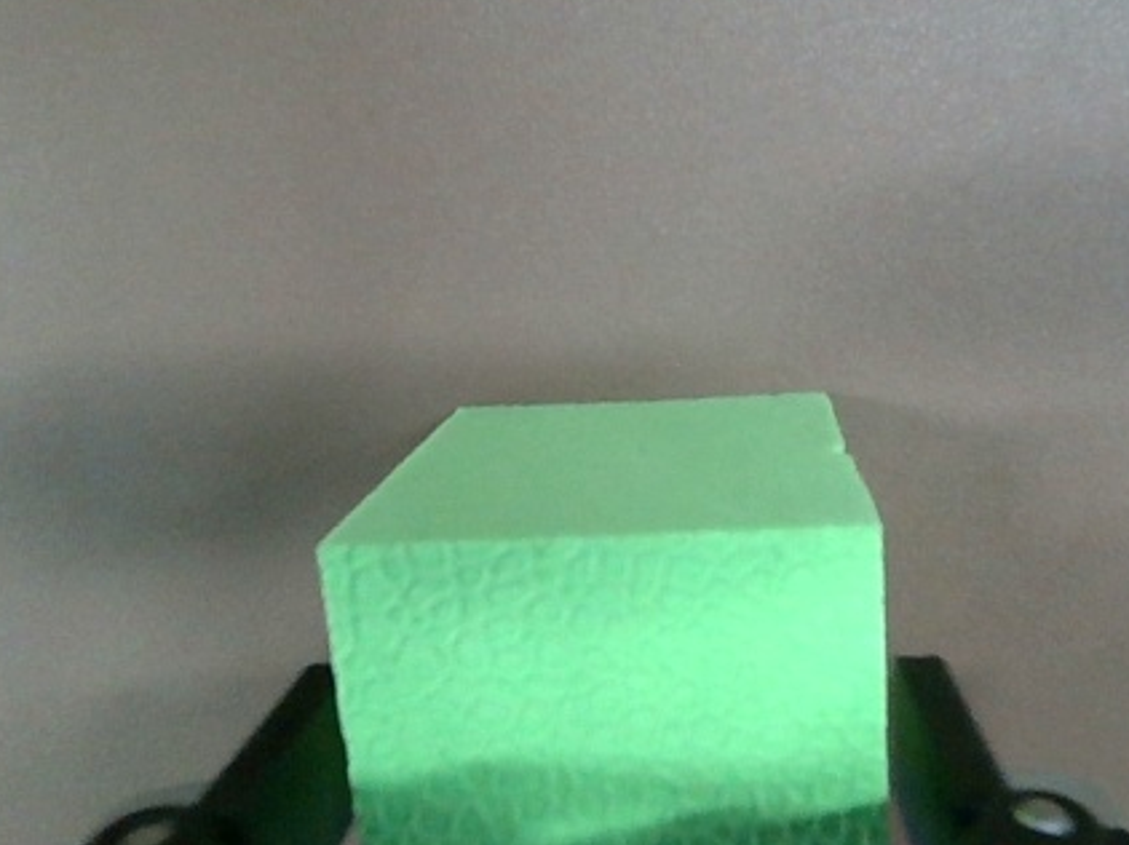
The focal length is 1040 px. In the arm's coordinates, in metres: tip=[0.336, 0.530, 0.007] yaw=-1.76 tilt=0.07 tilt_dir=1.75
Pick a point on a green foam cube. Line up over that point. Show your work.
Green foam cube: at (611, 688)
Spot straight below the gripper: (631, 683)
Gap right in the image ≈ 0.005 m
Gap up in the image ≈ 0.027 m
Image right, in the arm's axes = (cos(yaw), sin(yaw)) = (cos(-1.76), sin(-1.76)) = (-0.188, -0.982)
Image up, in the arm's axes = (-sin(yaw), cos(yaw)) = (0.982, -0.188)
Move = gap right * image right + gap up * image up = 0.005 * (-0.188, -0.982) + 0.027 * (0.982, -0.188) = (0.026, -0.010) m
Target = tip + move = (0.336, 0.530) + (0.026, -0.010) = (0.362, 0.520) m
Length of the move = sqrt(0.026^2 + (-0.010)^2) = 0.028 m
Lined up before moving (within 0.02 m)? 0.028 >= 0.02, so no
